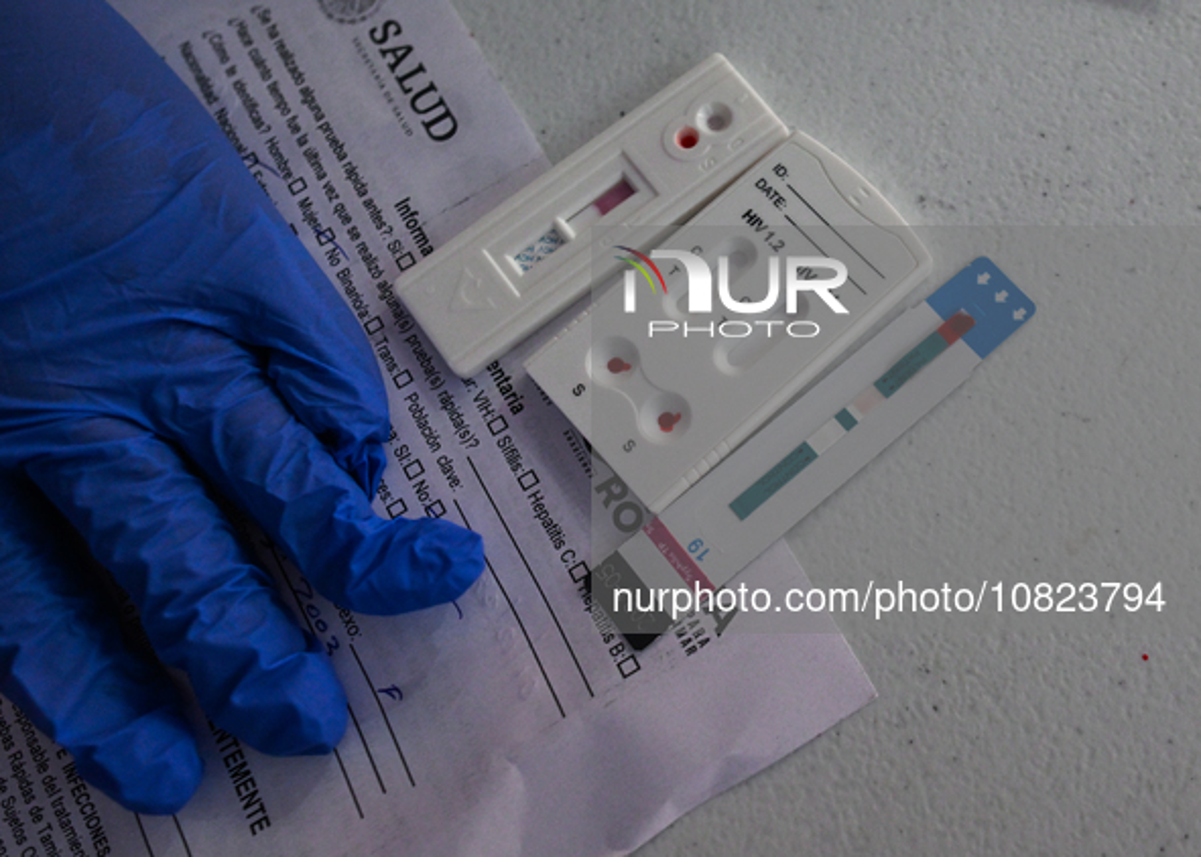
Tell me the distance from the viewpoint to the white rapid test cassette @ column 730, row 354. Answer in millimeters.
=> 192 millimeters
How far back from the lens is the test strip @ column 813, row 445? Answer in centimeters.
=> 19 centimeters
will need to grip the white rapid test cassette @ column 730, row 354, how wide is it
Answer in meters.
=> 0.03 meters
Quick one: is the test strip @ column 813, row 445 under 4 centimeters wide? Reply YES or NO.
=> YES
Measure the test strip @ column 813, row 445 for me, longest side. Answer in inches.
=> 4 inches
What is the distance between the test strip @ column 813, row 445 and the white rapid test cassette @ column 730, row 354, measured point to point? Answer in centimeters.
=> 2 centimeters
